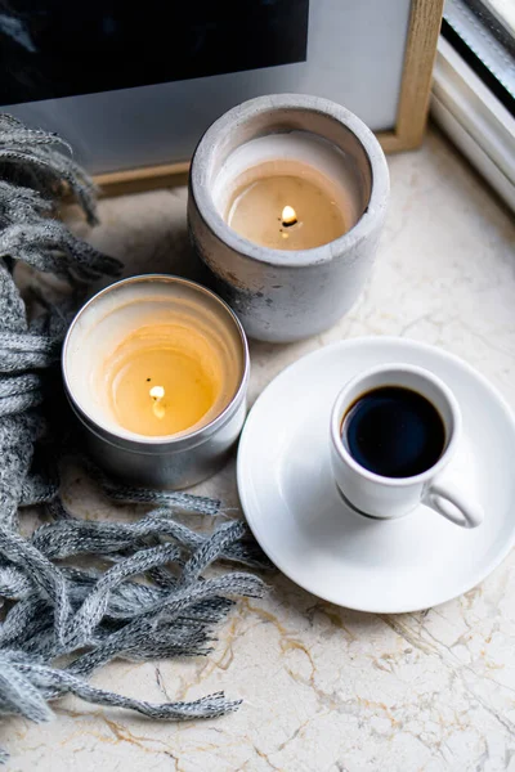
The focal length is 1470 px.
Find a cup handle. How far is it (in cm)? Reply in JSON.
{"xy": [452, 505], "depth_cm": 69.2}
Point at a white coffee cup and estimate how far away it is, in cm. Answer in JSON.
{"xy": [401, 488], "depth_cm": 68.0}
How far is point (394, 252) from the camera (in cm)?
82.4
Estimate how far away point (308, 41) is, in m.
0.769
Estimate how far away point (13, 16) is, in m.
0.720
